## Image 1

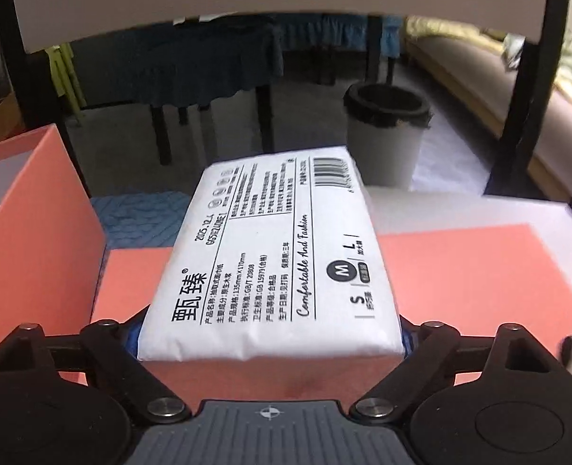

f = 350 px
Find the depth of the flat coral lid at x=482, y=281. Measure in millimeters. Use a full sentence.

The range from the camera to the flat coral lid at x=482, y=281 is 209 millimetres.

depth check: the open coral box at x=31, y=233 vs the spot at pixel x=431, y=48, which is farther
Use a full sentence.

Between the open coral box at x=31, y=233 and the spot at pixel x=431, y=48, the one lying at greater depth is the spot at pixel x=431, y=48.

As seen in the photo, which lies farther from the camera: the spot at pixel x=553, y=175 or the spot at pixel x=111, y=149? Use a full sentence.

Of the pair the spot at pixel x=553, y=175 and the spot at pixel x=111, y=149, the one farther out is the spot at pixel x=111, y=149.

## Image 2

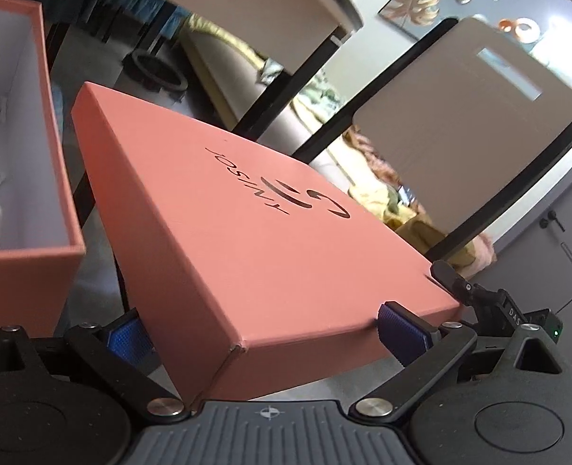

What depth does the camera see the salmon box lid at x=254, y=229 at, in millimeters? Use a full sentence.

The camera sees the salmon box lid at x=254, y=229 at a depth of 155 millimetres.

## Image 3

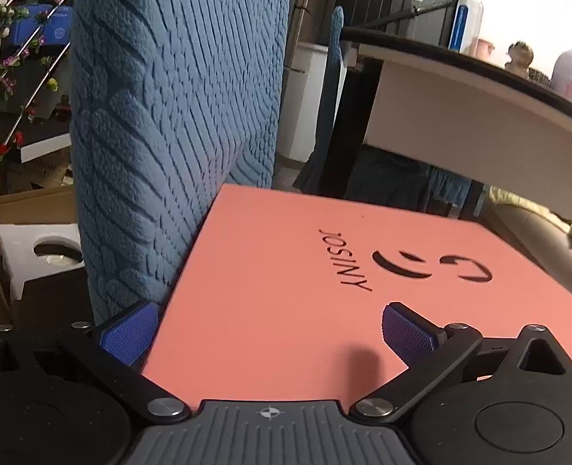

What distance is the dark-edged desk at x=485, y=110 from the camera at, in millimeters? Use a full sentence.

From the viewpoint of this photo, the dark-edged desk at x=485, y=110 is 502 millimetres away.

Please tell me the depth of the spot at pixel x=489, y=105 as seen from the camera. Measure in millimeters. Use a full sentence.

The depth of the spot at pixel x=489, y=105 is 496 millimetres.

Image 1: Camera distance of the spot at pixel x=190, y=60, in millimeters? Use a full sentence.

The spot at pixel x=190, y=60 is at a depth of 877 millimetres.

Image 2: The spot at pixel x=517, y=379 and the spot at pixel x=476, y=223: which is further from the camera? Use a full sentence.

For the spot at pixel x=517, y=379 versus the spot at pixel x=476, y=223, the deeper object is the spot at pixel x=476, y=223.

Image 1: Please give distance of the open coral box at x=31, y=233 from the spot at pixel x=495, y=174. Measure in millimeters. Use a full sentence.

From the open coral box at x=31, y=233 to the spot at pixel x=495, y=174 it is 600 millimetres.

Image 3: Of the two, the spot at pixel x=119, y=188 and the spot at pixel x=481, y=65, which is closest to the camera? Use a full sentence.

Comparing the spot at pixel x=119, y=188 with the spot at pixel x=481, y=65, the nearer to the camera is the spot at pixel x=119, y=188.

